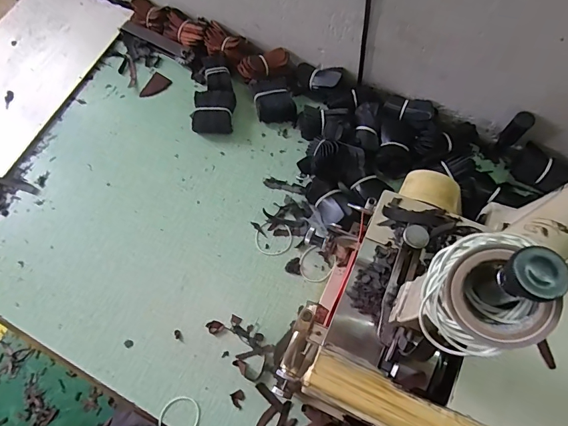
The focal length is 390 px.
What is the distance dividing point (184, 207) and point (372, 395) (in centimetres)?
36.3

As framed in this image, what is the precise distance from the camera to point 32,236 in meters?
0.566

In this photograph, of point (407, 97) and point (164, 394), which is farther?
point (407, 97)

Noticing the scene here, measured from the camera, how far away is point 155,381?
1.595ft

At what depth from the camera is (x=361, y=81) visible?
23.57 inches

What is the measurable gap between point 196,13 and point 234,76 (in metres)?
0.135

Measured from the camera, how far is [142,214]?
57.0 cm

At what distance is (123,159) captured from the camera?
603 millimetres

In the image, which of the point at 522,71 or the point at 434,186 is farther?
the point at 522,71

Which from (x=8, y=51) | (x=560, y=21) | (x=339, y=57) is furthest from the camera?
(x=8, y=51)

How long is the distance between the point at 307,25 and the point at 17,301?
1.838 feet

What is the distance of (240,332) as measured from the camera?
0.505 metres

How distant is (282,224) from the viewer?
1.813ft

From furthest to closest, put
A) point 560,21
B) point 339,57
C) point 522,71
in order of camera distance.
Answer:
point 339,57 → point 522,71 → point 560,21

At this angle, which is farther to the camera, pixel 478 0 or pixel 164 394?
pixel 164 394

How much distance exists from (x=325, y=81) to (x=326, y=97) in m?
0.024

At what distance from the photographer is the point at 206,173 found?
23.17 inches

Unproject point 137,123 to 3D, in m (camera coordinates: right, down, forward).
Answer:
(-0.236, -0.145, 0.625)

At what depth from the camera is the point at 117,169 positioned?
59.9 cm

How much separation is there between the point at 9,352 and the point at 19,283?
960 mm

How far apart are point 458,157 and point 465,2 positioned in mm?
194

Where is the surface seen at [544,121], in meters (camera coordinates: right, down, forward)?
(0.342, -0.120, 0.507)

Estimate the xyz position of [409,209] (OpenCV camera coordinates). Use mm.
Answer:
(129, -3, 399)
